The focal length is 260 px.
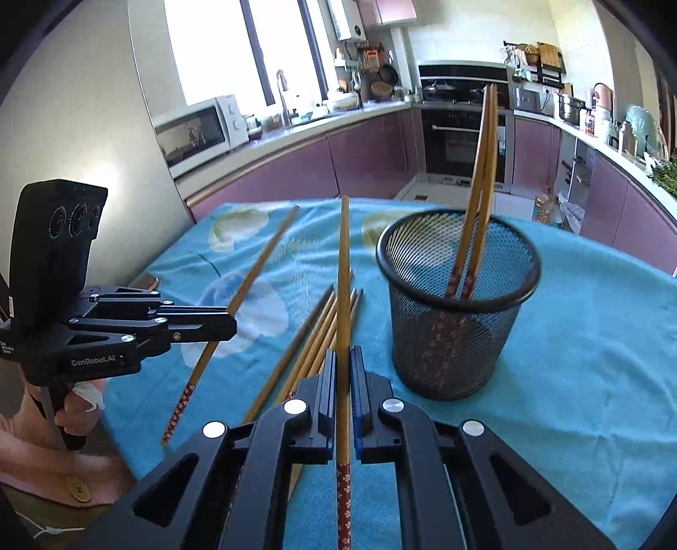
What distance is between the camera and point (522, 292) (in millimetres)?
90

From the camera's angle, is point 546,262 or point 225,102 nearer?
point 546,262

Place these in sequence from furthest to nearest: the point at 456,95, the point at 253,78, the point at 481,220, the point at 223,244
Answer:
the point at 456,95 → the point at 253,78 → the point at 223,244 → the point at 481,220

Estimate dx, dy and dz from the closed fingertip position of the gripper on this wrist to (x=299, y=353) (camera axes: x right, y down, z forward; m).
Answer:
(-0.034, 0.013, 0.079)

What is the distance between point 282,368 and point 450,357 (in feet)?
0.431

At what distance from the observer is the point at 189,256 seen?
1.253ft

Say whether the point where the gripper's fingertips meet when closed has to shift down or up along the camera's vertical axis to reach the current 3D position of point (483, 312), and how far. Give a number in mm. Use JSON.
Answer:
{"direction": "up", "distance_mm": 29}

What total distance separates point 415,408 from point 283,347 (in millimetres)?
158

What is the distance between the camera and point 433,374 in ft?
0.462

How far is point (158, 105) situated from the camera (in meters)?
0.725

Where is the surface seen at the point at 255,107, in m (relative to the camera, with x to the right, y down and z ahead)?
(-0.564, -1.235, 1.342)

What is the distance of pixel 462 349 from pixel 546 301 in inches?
5.79

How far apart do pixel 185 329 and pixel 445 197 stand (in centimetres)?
220.1

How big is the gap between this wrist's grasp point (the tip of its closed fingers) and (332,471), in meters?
0.075

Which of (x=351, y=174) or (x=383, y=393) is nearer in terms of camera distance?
(x=383, y=393)

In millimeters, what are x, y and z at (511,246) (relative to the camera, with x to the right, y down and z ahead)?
(99, -27, 125)

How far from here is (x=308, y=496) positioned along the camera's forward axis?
4.82 inches

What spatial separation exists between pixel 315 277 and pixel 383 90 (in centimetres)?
275.4

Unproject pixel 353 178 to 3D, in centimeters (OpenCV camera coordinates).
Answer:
(7.0, -61.1, 129.2)

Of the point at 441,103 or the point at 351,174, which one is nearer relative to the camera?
the point at 351,174

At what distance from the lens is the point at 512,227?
12.4 cm

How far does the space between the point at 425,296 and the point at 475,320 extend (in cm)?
2.6

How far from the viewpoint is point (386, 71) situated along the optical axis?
1911mm

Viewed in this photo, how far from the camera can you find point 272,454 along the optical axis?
0.188 ft

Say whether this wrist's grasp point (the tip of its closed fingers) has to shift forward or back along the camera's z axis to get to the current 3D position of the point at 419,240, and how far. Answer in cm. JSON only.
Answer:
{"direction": "forward", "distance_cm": 2.5}

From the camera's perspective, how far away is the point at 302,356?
20.2 cm

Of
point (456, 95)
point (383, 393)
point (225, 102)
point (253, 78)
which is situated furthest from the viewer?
point (456, 95)
